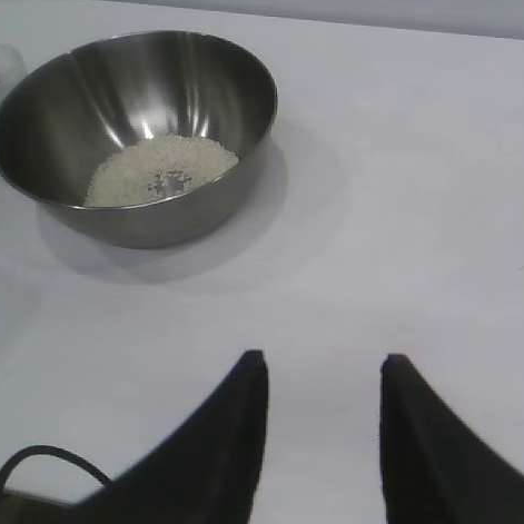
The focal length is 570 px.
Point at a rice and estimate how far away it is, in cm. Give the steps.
Location: (164, 167)
Edge pixels: (89, 185), (228, 150)
Span in pixels = √((228 − 89)² + (185 − 150)²) = 143 px
Real span ≈ 11.7 cm
Depth = focal length × real span ÷ span in pixels = 570 × 11.7 ÷ 143 = 46.6 cm
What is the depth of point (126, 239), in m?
0.402
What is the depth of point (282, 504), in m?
0.312
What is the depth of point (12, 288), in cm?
41.7
